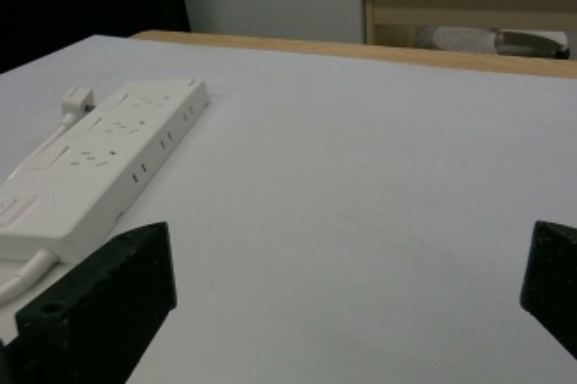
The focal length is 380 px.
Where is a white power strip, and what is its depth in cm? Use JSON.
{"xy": [55, 209], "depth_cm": 23.5}
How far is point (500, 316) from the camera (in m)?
0.173
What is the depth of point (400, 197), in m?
0.243
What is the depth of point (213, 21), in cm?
157.6
